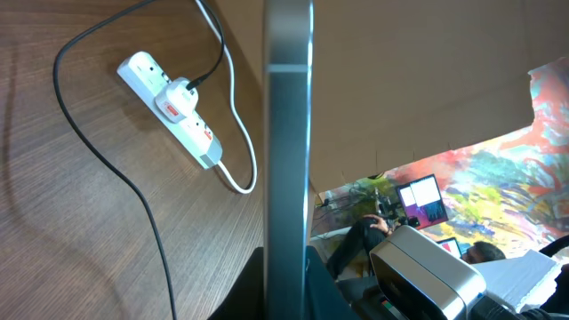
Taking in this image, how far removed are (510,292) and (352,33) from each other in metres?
0.73

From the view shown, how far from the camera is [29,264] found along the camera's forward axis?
0.25 metres

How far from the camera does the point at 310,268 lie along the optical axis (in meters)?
0.07

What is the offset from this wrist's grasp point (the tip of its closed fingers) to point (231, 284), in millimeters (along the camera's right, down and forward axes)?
(-86, 167, 373)

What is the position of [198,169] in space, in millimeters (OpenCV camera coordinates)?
(-145, 14, 484)

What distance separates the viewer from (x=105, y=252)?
306mm

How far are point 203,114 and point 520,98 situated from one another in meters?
0.79

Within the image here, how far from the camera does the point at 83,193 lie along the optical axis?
0.999 feet

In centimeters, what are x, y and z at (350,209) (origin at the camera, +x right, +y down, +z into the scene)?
(57.7, 42.6, 254.1)

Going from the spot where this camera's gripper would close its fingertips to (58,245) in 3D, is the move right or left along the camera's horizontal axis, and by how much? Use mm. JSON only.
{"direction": "left", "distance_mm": 213}

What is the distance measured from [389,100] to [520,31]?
12.78 inches

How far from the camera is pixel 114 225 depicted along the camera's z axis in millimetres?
324

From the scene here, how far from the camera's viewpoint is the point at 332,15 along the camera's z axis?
0.72 metres

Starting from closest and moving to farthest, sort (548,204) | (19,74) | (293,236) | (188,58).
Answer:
(293,236), (19,74), (188,58), (548,204)

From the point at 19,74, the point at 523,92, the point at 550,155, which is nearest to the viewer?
the point at 19,74

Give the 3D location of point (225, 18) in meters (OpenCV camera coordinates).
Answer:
(-0.162, -0.387, 0.776)

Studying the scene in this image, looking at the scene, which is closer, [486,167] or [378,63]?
[378,63]

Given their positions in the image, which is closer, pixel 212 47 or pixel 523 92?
pixel 212 47

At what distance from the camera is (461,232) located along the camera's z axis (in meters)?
2.54

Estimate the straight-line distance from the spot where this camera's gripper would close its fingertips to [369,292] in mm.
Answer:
116

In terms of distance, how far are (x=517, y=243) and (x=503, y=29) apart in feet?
8.41

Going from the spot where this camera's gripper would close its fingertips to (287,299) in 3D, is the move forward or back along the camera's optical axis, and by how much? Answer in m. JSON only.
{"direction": "back", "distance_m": 0.034}

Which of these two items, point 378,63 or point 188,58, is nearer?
point 188,58

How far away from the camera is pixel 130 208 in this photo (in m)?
0.35

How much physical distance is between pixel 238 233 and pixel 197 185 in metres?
0.12

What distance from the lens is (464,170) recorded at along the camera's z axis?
7.499ft

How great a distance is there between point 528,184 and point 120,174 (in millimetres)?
2821
